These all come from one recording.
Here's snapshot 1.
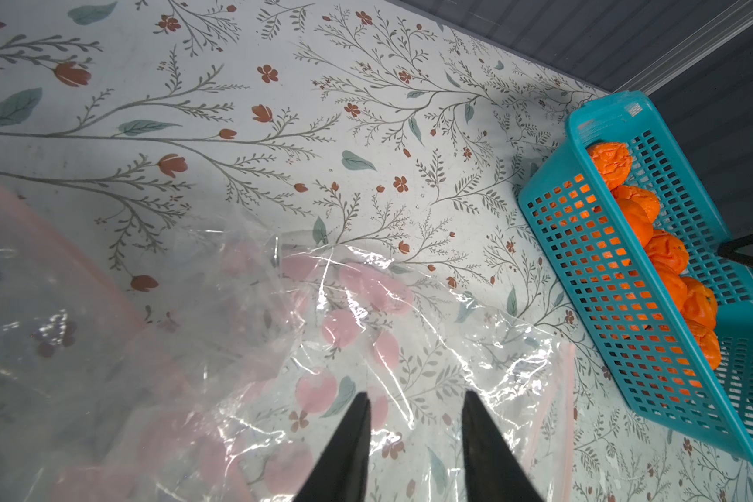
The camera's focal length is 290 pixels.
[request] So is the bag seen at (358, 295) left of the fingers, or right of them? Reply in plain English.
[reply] Left, judging by the image.
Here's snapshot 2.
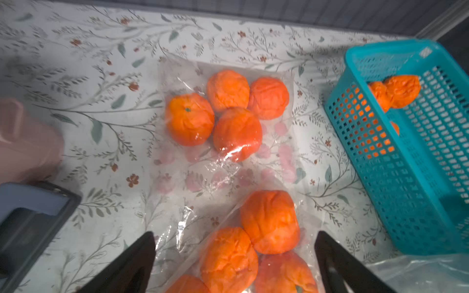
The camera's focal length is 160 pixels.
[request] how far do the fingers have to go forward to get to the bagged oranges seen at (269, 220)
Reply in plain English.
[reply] Something like 6.1 centimetres.
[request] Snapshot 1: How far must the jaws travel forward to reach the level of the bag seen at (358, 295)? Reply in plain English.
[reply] I'd say 12.4 centimetres.
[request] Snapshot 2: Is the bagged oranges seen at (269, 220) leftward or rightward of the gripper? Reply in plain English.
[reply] From what I can see, right.
